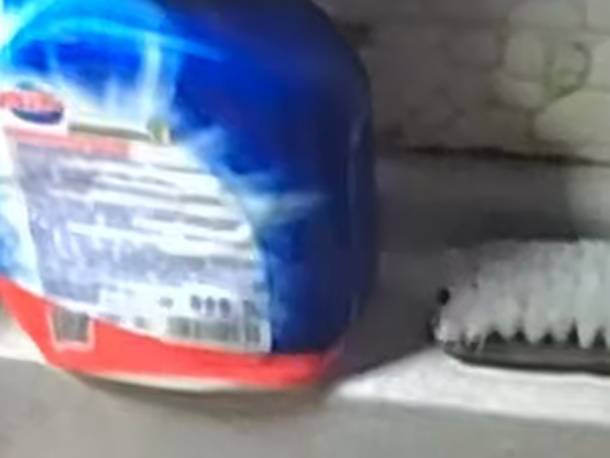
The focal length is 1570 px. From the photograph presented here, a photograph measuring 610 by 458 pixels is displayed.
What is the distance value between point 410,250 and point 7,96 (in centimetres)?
14.9

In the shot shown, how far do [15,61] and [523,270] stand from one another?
0.181m

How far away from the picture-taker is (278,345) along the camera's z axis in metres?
0.505

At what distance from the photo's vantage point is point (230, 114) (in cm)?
45.5

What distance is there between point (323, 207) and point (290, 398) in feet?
0.260

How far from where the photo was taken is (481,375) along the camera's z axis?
1.709ft

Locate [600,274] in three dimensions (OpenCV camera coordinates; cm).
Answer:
(9.7, 1.5, 51.3)

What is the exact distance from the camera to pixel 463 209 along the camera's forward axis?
537 mm

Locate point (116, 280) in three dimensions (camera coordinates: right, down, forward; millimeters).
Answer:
(-60, 17, 500)

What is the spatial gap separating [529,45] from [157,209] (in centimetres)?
13.8

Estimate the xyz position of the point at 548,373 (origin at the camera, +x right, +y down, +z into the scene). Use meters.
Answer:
(0.081, 0.048, 0.519)

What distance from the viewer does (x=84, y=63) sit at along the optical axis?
0.442 meters

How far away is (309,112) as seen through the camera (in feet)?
1.529

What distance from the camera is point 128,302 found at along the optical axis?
504mm

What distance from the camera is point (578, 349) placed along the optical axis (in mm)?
511

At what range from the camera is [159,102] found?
445 mm
